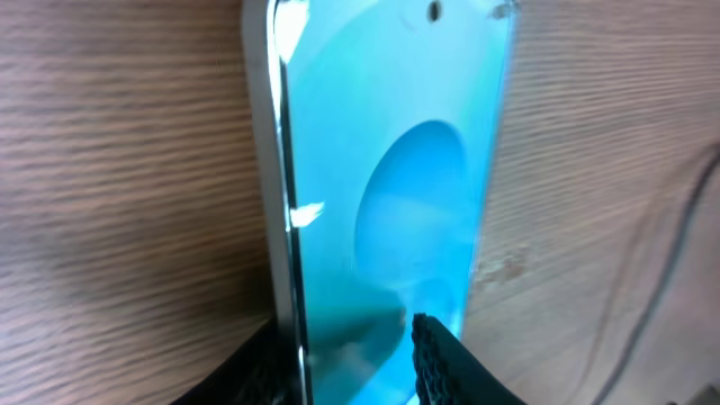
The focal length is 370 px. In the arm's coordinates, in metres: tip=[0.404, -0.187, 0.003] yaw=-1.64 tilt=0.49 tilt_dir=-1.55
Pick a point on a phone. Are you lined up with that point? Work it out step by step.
Phone: pixel (376, 72)
Spot straight below the gripper: (357, 332)
Gap right in the image ≈ 0.004 m
Gap up in the image ≈ 0.063 m
Image right, in the arm's axes = (cos(yaw), sin(yaw)) = (cos(-1.64), sin(-1.64)) = (-0.069, -0.998)
Image up, in the arm's axes = (-sin(yaw), cos(yaw)) = (0.998, -0.069)
Move = gap right × image right + gap up × image up = 0.004 × (-0.069, -0.998) + 0.063 × (0.998, -0.069) = (0.063, -0.008) m
Target = tip + move = (0.404, -0.187) + (0.063, -0.008) = (0.467, -0.195) m
Length of the move = √(0.063² + (-0.008)²) = 0.064 m
Lined up (within 0.02 m)? 0.064 ≥ 0.02, so no
